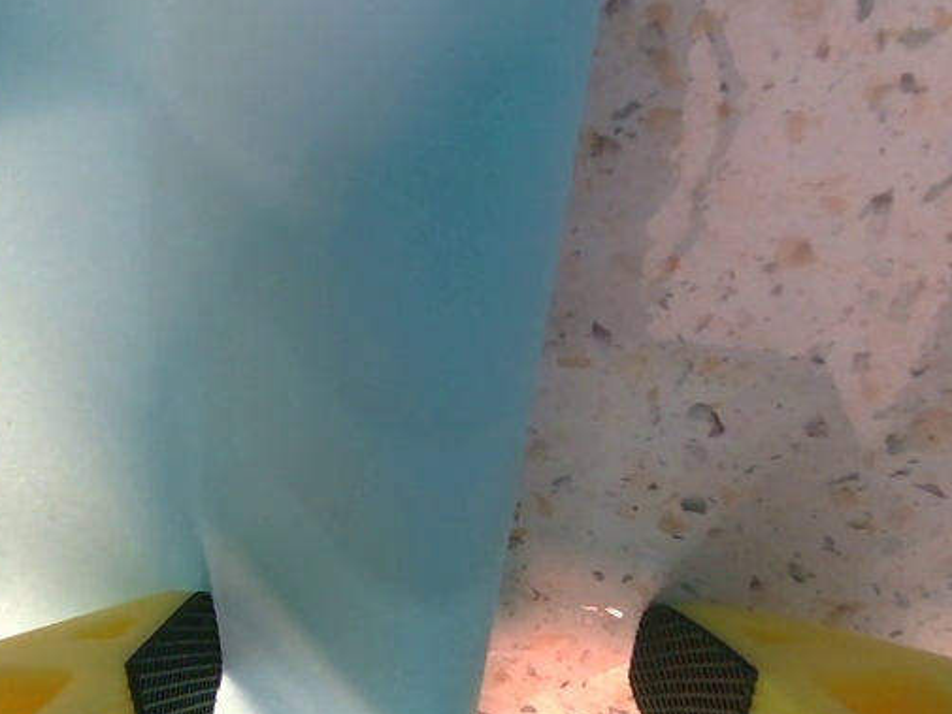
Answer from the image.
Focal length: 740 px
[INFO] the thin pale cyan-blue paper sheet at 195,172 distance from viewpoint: 7.6 centimeters.
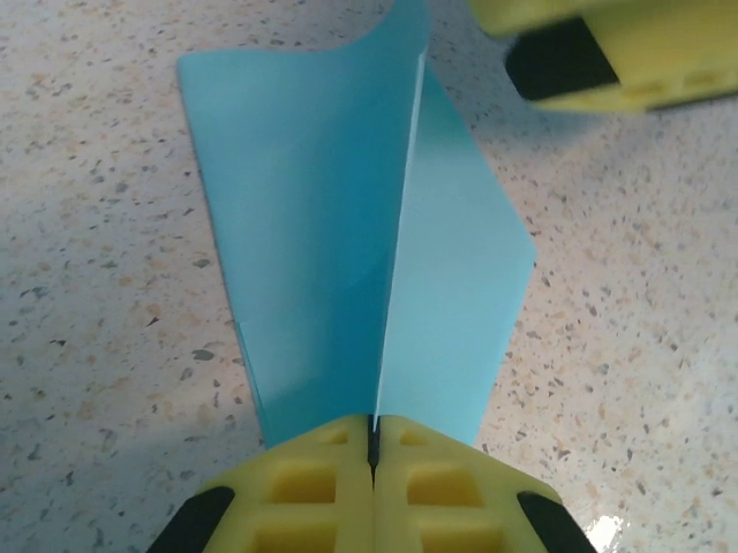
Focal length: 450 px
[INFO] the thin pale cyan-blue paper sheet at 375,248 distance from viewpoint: 13.6 centimeters.
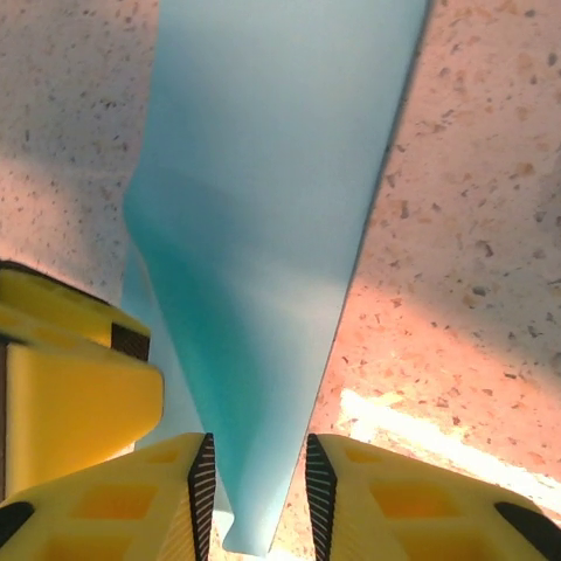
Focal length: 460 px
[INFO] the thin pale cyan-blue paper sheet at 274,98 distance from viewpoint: 13.7 centimeters.
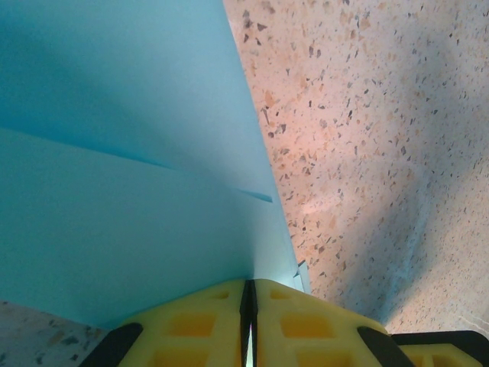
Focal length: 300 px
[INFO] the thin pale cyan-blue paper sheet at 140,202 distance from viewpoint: 6.5 centimeters.
